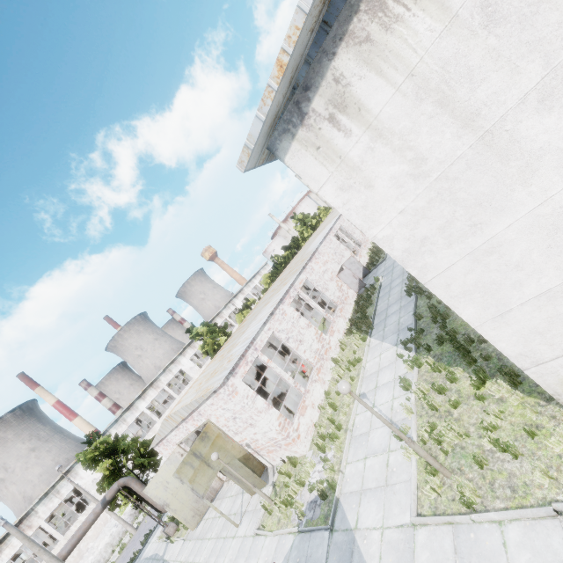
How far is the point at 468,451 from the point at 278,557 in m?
7.54

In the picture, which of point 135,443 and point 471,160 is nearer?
point 471,160

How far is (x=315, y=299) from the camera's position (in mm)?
36500

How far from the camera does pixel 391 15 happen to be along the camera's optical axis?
384cm

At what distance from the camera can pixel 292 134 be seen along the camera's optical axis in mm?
5070

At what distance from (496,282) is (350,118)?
12.6ft

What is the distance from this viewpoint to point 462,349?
8.80 m

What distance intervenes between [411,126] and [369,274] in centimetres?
2087

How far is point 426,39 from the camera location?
3826 millimetres

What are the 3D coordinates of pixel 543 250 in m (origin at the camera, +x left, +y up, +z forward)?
(-4.19, 0.50, 4.50)

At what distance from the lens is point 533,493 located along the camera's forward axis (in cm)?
525

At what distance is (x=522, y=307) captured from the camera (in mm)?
5039

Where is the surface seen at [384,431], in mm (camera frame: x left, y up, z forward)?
(-3500, -5078, 9531)

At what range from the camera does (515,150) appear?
13.3ft

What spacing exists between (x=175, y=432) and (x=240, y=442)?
5132 mm

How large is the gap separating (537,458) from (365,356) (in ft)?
28.6

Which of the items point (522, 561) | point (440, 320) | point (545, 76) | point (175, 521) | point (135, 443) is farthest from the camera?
point (135, 443)

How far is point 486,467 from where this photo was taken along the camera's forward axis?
6.20m

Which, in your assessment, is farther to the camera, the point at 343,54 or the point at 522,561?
the point at 522,561

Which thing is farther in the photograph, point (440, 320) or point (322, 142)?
point (440, 320)

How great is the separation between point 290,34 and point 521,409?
8.69 m

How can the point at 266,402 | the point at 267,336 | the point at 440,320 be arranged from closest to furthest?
the point at 440,320 < the point at 266,402 < the point at 267,336

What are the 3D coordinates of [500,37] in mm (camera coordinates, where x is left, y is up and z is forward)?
(-2770, 3093, 3566)
